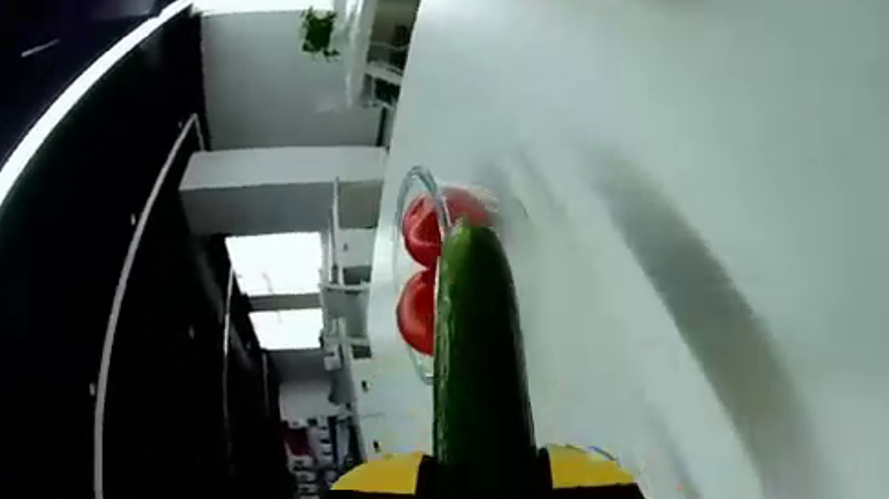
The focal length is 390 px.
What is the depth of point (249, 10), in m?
2.98
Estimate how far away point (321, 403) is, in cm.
609.5
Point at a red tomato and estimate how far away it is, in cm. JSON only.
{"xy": [416, 306], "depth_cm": 29.2}
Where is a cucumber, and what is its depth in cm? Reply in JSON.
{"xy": [483, 434], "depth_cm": 9.8}
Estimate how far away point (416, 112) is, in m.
0.51
